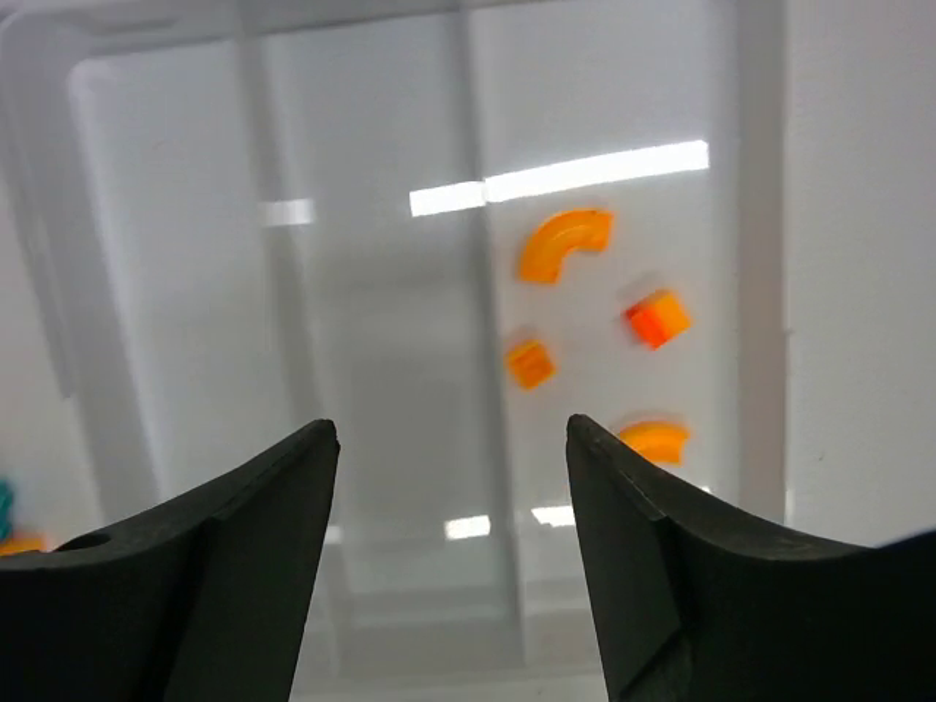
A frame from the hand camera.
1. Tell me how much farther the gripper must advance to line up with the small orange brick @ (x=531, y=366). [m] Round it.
Estimated 0.07 metres.
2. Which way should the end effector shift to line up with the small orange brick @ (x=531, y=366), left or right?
Right, as far as I can tell.
